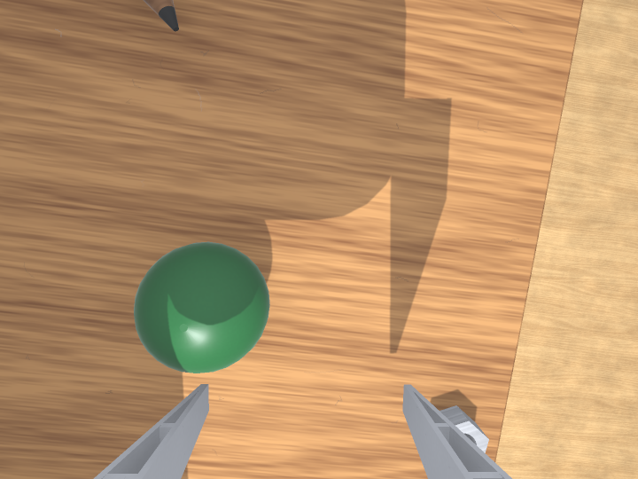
Prompt: Which direction and how far sideways to align the fingertips with the ball at (201, 308)? No need to be exact.
Response: 3 centimeters left.

Prompt: Give me the range from the camera to the ball at (201, 308). No need to be exact.
Response: 9 centimeters.

Prompt: Would the hand remain short of the point at (526, 50) following a 0.9 centimeters forward move along its axis? Reply YES or NO.
Response: YES.

Prompt: How far left or right of the fingertips is the point at (476, 286)? No need to be exact.
Response: 7 centimeters right.

